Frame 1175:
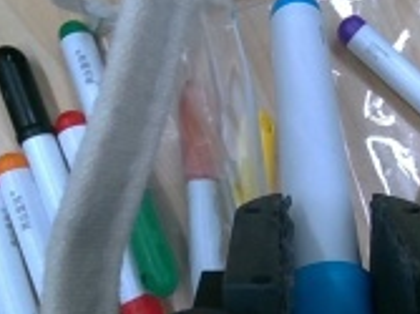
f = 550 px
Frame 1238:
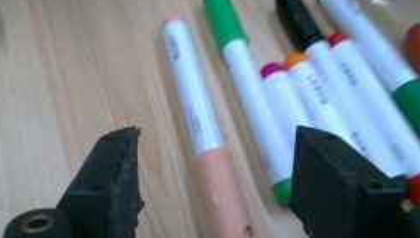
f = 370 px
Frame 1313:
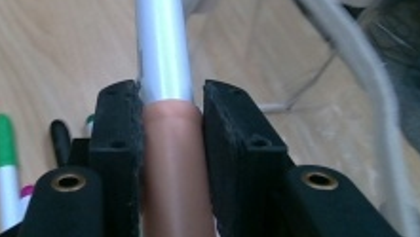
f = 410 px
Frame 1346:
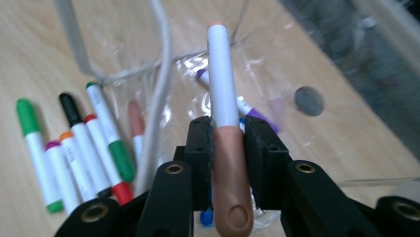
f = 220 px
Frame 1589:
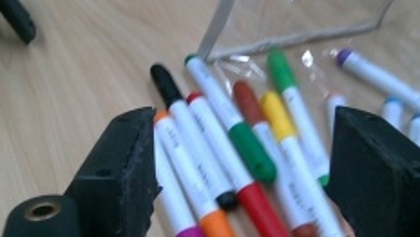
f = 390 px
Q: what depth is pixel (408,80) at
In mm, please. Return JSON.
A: {"estimate_mm": 360}
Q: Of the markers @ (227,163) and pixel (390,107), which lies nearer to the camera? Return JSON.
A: {"estimate": "markers @ (227,163)"}
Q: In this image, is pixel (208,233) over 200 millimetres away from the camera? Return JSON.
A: {"estimate": true}
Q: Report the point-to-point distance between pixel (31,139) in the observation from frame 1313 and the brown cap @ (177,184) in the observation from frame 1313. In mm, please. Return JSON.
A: {"estimate_mm": 261}
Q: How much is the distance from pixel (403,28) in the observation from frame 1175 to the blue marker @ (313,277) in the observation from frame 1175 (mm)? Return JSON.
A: {"estimate_mm": 209}
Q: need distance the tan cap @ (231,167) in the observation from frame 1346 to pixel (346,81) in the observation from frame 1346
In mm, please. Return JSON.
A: {"estimate_mm": 348}
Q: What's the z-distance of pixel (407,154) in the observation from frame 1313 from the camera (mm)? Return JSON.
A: {"estimate_mm": 488}
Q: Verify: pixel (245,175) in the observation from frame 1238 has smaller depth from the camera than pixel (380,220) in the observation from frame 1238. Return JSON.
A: {"estimate": false}
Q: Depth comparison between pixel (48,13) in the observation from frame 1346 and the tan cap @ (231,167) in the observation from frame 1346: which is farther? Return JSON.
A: {"estimate": "pixel (48,13) in the observation from frame 1346"}
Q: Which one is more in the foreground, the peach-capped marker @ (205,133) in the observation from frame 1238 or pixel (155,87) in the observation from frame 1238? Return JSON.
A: {"estimate": "peach-capped marker @ (205,133) in the observation from frame 1238"}
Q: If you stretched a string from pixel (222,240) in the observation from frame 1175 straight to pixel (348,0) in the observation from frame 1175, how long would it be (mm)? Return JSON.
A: {"estimate_mm": 139}
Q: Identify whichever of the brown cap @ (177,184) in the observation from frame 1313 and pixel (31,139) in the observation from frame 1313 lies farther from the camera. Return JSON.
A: {"estimate": "pixel (31,139) in the observation from frame 1313"}
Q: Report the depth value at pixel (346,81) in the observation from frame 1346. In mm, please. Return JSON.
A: {"estimate_mm": 348}
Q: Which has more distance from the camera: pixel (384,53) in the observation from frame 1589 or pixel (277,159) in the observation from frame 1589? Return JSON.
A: {"estimate": "pixel (384,53) in the observation from frame 1589"}
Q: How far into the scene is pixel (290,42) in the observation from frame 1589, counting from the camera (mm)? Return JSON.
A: {"estimate_mm": 371}
